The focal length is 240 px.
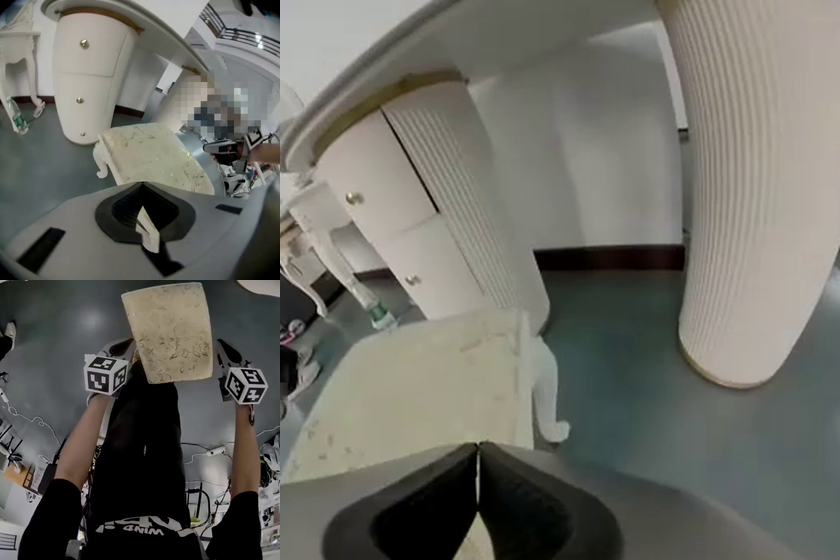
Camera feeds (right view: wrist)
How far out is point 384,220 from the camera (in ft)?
1.477

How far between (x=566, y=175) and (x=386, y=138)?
0.679m

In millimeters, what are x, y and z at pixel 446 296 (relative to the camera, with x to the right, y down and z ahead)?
(-287, 36, 583)

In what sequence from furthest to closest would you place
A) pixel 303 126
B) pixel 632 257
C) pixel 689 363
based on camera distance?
pixel 632 257 > pixel 689 363 > pixel 303 126

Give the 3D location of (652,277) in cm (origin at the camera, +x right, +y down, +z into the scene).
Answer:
(39.1, -1.9, 108.2)

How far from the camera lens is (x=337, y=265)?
913mm

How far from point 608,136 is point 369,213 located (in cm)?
76.7

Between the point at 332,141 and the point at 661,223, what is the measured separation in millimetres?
1041

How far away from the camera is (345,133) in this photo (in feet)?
1.116

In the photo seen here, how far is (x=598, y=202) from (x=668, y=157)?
298mm

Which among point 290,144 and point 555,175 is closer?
point 290,144

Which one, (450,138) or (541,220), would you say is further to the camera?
(541,220)

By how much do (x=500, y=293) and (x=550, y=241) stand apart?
57.3 cm

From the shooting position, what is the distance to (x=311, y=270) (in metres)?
1.587

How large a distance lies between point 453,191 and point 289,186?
90.15 inches

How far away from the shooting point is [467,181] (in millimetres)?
499

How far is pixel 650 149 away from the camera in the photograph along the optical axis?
806mm

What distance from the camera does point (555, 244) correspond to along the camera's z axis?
3.839ft

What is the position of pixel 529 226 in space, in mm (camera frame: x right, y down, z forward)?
(-133, -246, 1134)

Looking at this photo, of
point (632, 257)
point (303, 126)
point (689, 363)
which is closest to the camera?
point (303, 126)

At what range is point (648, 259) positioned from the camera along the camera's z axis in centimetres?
107.9

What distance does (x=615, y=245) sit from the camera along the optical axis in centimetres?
108.7

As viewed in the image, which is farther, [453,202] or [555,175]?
[555,175]
